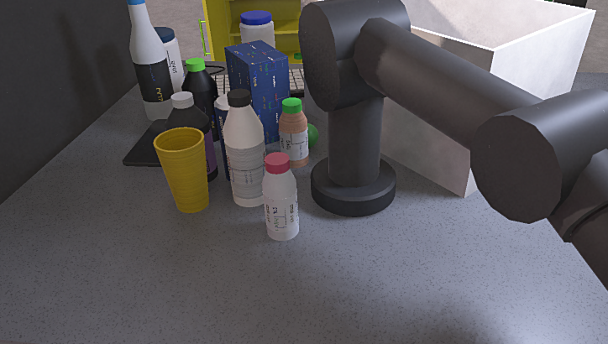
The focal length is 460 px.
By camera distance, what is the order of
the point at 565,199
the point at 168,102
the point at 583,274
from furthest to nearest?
the point at 168,102 → the point at 583,274 → the point at 565,199

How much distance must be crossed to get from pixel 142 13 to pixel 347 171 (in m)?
0.471

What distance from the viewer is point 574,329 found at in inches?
18.48

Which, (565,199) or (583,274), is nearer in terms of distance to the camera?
(565,199)

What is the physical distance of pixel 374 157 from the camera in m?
0.620

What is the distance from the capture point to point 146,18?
0.814 meters

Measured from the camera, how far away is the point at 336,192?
2.058ft

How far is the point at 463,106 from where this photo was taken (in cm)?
42.1

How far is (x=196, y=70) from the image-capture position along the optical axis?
761 millimetres

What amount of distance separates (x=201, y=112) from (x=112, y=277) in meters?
0.261

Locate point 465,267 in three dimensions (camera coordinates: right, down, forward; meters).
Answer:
(0.197, 0.116, 0.549)

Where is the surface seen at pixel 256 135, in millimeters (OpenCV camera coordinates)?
(-63, -48, 608)

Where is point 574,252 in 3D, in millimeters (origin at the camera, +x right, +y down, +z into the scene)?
(340, 102, 561)

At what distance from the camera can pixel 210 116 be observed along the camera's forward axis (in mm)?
797

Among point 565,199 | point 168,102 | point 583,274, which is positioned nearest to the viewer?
point 565,199

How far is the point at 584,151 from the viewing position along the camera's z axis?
0.347 metres

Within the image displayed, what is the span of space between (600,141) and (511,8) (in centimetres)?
49.1

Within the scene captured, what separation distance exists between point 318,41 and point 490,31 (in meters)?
0.426

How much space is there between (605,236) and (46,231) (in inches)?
25.67

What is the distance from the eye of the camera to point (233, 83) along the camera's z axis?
31.97 inches

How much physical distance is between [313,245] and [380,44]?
263 mm

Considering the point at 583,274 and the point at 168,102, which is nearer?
the point at 583,274
